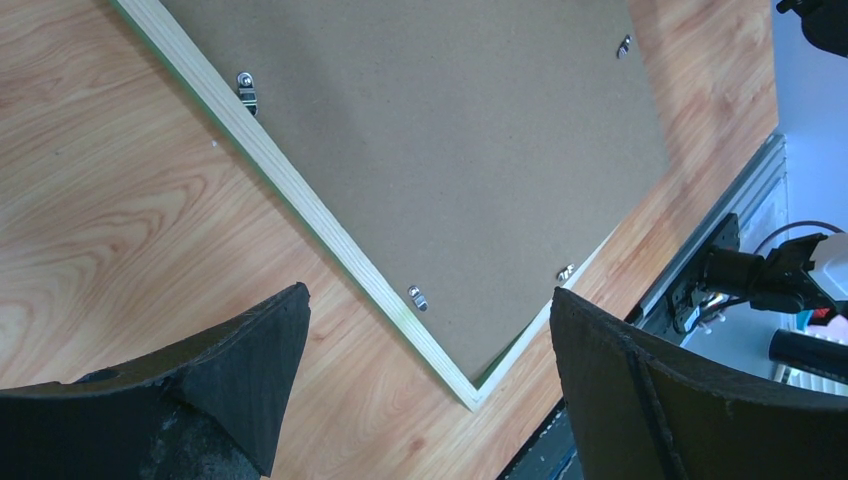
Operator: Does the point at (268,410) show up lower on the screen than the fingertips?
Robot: yes
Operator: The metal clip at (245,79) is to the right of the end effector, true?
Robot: no
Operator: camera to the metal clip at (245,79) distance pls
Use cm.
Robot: 23.5 centimeters
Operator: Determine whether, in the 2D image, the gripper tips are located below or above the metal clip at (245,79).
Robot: below
